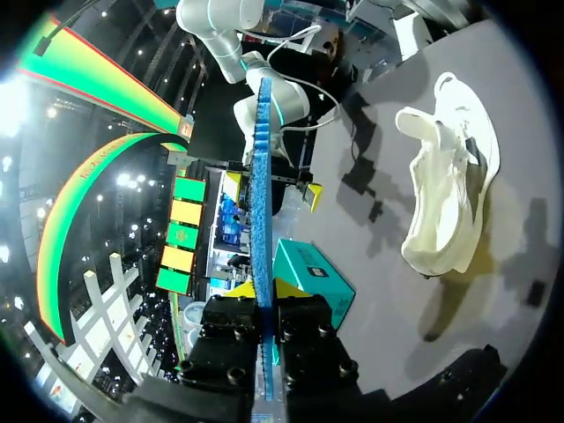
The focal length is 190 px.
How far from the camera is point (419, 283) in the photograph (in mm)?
229

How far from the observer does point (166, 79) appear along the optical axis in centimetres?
413.7

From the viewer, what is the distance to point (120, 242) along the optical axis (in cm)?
431.7

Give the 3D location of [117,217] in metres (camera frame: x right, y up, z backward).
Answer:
(-4.719, -0.188, -4.077)

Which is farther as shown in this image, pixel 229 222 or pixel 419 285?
pixel 229 222

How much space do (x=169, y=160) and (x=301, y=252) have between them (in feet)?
22.914

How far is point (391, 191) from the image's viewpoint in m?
0.350

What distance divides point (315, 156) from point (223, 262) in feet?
21.755

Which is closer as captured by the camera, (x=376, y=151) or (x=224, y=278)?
(x=376, y=151)

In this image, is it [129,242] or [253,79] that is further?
[129,242]

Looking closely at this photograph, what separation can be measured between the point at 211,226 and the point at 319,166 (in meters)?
6.790

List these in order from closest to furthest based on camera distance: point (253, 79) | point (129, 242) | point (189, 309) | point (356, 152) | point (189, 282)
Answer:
point (253, 79), point (356, 152), point (129, 242), point (189, 309), point (189, 282)

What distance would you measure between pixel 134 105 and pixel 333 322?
5399 mm

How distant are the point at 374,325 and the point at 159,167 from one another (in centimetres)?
701.5

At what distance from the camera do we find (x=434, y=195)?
179 mm

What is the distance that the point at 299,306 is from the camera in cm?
7.1

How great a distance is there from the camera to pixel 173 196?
653.9 cm

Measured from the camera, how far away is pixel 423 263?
0.497ft

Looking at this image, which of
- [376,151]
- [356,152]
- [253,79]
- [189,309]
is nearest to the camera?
[253,79]

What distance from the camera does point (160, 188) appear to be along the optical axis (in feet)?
19.464

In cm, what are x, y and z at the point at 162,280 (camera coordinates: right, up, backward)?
(-463.0, -285.2, -622.9)

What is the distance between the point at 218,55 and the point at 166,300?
8.535m

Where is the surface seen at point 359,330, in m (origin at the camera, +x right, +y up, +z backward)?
(0.195, -0.278, -0.335)
